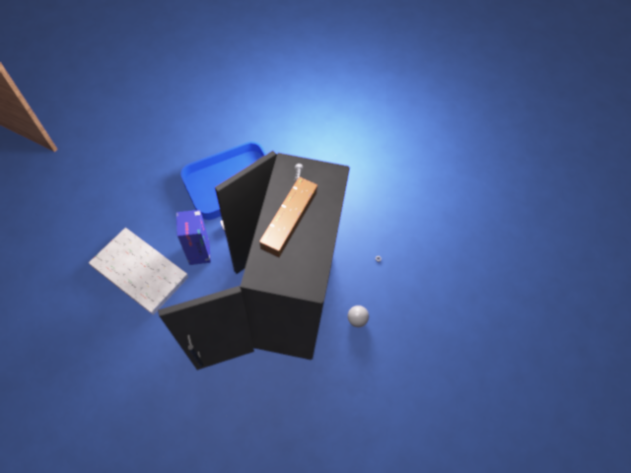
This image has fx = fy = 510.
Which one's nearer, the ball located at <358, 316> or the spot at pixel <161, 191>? the ball located at <358, 316>
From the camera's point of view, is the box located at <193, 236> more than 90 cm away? yes
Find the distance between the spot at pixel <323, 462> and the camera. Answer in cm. 134 cm
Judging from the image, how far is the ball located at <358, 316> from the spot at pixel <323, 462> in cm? 39 cm
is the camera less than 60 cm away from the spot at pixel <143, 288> no
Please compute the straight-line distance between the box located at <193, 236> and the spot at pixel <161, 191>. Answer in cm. 35 cm
